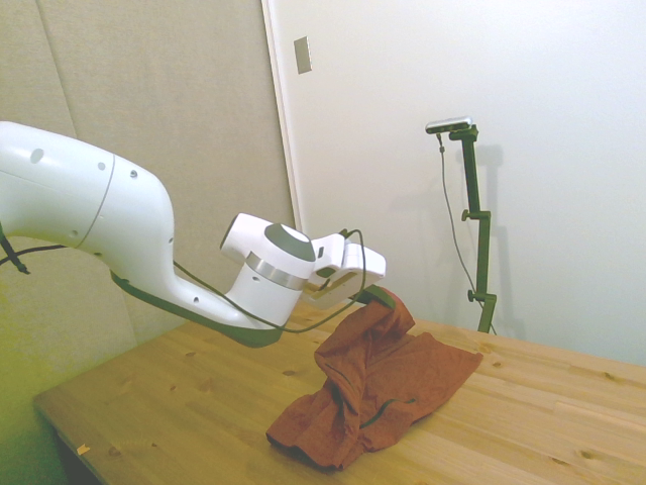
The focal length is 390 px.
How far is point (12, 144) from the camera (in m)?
0.361
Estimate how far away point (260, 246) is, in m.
0.553
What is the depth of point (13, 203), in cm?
36.4
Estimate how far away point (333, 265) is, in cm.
62.4
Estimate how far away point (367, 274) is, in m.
0.658
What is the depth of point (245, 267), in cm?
56.7
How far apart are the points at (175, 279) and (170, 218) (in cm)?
8.1
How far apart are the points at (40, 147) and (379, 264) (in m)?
0.471
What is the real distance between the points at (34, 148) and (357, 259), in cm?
43.7
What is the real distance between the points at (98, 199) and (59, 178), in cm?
3.7
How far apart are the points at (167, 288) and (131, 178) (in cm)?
13.8
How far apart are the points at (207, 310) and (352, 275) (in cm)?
25.4
